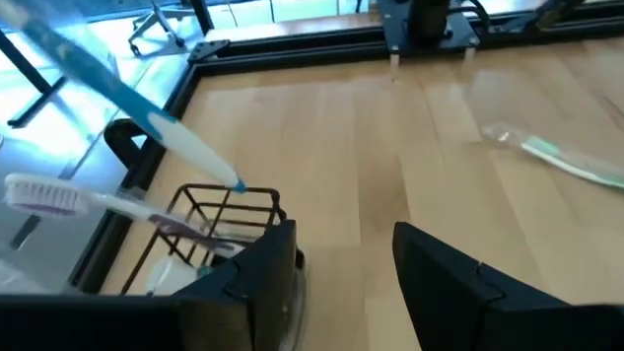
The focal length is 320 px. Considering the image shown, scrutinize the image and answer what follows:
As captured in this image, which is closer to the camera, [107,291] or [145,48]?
[107,291]

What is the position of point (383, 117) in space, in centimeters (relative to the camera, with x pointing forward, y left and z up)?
(39.8, -9.0, 7.2)

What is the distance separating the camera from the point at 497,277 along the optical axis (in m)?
0.066

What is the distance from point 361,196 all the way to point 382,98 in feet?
0.545

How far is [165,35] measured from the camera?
267.1 cm

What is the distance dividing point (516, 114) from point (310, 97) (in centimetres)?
25.7

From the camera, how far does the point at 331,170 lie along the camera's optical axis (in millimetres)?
352

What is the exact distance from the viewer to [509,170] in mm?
319

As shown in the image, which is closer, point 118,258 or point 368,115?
point 118,258

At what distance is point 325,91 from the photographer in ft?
1.480

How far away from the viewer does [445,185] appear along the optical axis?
12.49 inches

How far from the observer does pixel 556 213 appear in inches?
11.08

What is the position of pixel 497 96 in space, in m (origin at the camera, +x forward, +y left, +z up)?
(0.396, -0.232, 0.099)

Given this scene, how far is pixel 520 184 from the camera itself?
1.004 feet

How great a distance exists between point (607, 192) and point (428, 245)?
0.315m

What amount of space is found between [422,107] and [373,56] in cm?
13.4

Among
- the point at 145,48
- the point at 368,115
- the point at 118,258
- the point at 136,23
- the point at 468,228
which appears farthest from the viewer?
the point at 136,23

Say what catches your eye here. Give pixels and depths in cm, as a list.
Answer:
- white-bristled pale toothbrush [104, 198]: 17.2 cm
